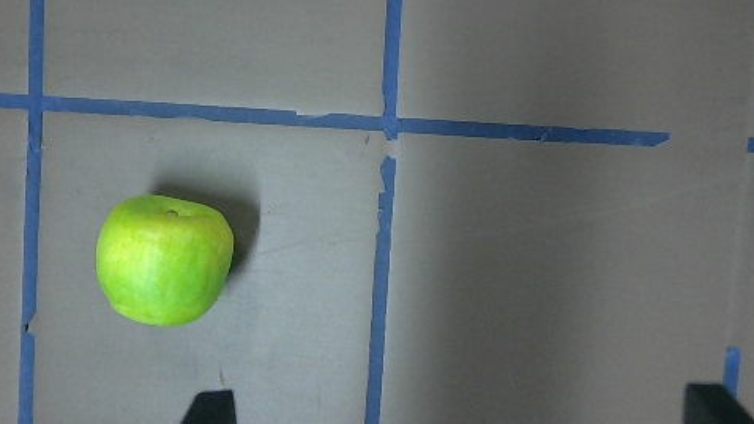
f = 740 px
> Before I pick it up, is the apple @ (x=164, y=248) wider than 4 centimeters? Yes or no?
yes
